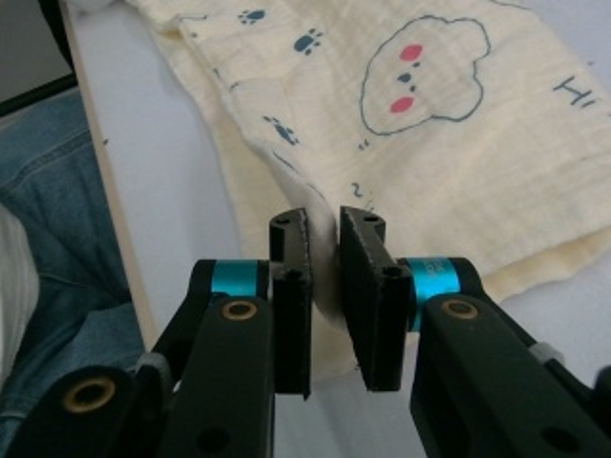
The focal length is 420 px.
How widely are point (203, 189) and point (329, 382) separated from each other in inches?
3.68

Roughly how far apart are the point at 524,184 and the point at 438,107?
0.155 feet

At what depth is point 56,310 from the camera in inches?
10.55

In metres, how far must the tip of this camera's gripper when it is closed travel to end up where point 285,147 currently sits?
0.069

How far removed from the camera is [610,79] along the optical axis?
0.166m

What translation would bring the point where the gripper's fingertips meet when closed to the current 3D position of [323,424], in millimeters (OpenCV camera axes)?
(3, 50, 6)

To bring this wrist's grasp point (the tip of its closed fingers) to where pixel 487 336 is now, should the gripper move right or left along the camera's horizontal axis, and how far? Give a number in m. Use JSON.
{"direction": "right", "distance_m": 0.024}

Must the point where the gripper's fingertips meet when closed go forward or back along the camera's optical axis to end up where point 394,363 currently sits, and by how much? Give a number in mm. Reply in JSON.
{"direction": "back", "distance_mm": 34}

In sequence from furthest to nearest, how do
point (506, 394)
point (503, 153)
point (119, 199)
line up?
point (119, 199) → point (503, 153) → point (506, 394)

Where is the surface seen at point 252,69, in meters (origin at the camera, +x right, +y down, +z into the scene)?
(-0.026, -0.078, 0.202)

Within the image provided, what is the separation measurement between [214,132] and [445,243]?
0.364 ft

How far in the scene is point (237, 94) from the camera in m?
0.191

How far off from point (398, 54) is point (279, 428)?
0.165m

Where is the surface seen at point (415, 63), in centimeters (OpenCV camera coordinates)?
(4.9, -7.4, 18.8)

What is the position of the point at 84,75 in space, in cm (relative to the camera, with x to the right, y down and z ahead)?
(-12.9, -9.0, 23.5)

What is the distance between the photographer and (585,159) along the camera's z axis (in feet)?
0.491

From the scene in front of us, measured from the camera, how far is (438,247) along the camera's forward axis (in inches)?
5.58

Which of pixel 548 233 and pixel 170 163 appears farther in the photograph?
pixel 170 163

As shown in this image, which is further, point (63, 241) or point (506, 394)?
point (63, 241)

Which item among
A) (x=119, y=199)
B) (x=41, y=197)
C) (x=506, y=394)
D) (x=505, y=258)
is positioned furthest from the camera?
(x=41, y=197)

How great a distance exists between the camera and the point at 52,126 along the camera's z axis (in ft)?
1.069

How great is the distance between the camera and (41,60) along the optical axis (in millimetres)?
1358

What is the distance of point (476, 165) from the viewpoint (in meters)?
0.156

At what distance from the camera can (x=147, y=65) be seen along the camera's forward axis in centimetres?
22.6

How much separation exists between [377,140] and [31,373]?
0.227 meters

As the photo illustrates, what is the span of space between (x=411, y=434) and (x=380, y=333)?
5.4 cm

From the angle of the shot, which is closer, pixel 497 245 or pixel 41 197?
pixel 497 245
